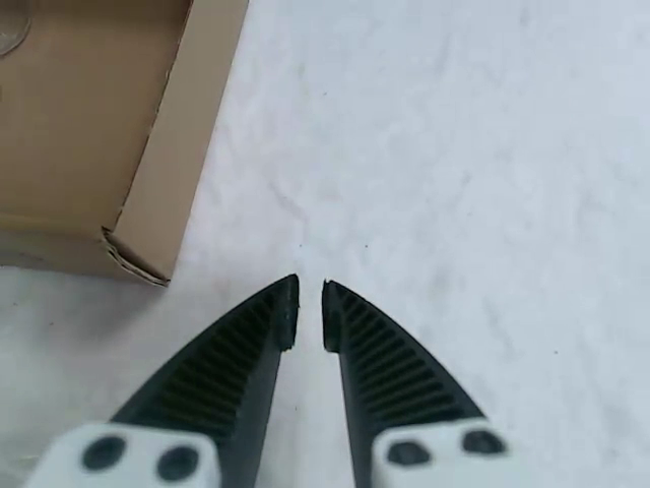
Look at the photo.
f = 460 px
[INFO] distance from camera to the spot at pixel (221,32): 218 mm
[INFO] the spot at pixel (341,238) z-depth: 204 mm
[INFO] camera range to the spot at pixel (623,449): 165 mm
[INFO] distance the spot at pixel (486,430) to the spot at pixel (341,238): 131 mm
[INFO] nearest pick (the spot at pixel (539,265), the spot at pixel (254,47)): the spot at pixel (539,265)
[INFO] more distant: the spot at pixel (257,119) or the spot at pixel (486,430): the spot at pixel (257,119)
